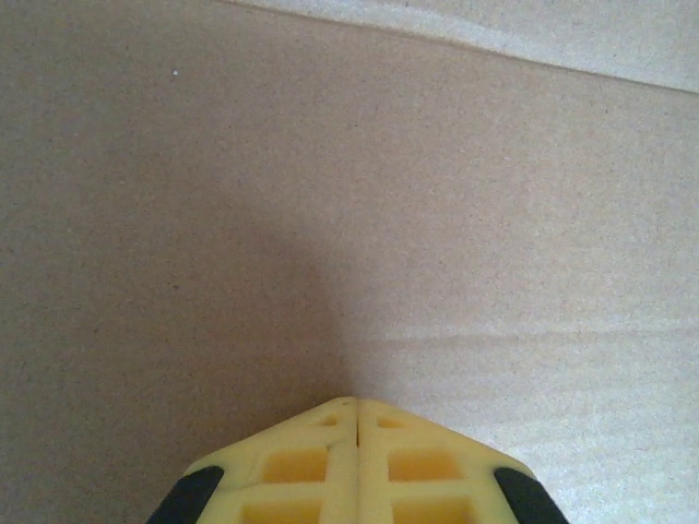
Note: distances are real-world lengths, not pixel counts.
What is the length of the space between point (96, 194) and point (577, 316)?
12.1 cm

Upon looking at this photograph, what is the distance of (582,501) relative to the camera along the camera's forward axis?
121 mm

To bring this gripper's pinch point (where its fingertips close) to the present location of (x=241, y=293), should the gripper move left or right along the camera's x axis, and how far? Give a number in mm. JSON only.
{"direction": "left", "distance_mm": 24}

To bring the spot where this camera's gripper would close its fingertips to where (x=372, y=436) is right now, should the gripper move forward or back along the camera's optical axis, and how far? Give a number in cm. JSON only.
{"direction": "back", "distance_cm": 2.0}

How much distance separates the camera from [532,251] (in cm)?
11.4

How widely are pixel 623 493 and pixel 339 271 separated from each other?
11.0 centimetres

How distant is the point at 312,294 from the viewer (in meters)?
0.095

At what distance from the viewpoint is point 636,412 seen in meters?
0.127

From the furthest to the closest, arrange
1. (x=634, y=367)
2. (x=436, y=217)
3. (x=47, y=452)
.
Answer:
(x=634, y=367)
(x=436, y=217)
(x=47, y=452)

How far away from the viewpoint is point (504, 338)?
112mm

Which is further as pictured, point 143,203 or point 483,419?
point 483,419

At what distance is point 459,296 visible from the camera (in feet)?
0.352

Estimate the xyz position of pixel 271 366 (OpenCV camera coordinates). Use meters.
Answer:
(-0.016, 0.022, 0.093)

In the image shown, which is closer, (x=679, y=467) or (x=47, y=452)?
(x=47, y=452)

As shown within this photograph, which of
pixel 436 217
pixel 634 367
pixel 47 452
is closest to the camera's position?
pixel 47 452

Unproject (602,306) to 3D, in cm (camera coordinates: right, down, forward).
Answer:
(7.3, 1.2, 12.3)

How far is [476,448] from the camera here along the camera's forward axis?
0.070 m

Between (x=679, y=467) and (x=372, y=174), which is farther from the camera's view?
(x=679, y=467)

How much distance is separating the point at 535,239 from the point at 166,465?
0.103 m

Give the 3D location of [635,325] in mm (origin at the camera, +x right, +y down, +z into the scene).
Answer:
(85, 18, 127)

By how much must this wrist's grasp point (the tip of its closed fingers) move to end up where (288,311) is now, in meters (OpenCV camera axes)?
(-0.014, -0.024, 0.000)

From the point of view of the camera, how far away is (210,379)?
89 millimetres

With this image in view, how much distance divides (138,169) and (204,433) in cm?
5.5

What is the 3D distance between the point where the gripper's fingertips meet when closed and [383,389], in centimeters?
1.1

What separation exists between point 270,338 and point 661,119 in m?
0.132

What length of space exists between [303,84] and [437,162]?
3.6cm

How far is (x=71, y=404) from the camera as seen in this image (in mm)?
81
